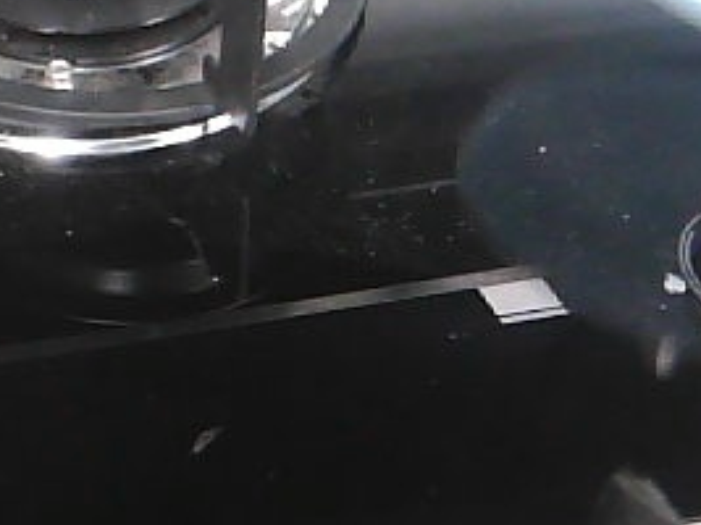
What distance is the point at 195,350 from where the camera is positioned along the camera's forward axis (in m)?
0.331

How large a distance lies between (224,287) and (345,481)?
0.227 feet

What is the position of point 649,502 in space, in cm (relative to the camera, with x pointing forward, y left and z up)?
(10.6, -2.4, -2.0)

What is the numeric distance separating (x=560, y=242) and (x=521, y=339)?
40 millimetres

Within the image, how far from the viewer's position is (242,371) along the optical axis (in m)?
0.328

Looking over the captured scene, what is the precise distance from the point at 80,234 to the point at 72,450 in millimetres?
74

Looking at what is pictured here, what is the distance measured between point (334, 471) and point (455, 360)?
0.049 m

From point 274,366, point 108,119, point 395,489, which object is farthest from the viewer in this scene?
point 108,119

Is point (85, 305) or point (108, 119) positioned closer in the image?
point (85, 305)

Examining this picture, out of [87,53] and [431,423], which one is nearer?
[431,423]

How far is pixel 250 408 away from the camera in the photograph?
320mm

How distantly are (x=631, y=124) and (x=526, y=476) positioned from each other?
0.143 meters

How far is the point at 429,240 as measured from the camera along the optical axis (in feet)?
1.208

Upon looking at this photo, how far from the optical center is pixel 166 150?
14.93 inches

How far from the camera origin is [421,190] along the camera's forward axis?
15.07 inches

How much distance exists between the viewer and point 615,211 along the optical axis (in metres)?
0.384

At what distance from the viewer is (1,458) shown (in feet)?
0.988

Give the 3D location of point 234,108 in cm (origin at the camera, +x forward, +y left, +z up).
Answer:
(38.1, 3.4, 4.5)

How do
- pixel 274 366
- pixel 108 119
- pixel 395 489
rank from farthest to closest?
pixel 108 119 → pixel 274 366 → pixel 395 489

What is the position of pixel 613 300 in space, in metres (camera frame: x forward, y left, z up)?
(0.358, -0.071, -0.011)

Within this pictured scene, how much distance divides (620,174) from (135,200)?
0.145 metres

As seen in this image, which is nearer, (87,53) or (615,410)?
(615,410)

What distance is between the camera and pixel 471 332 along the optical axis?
0.345 meters
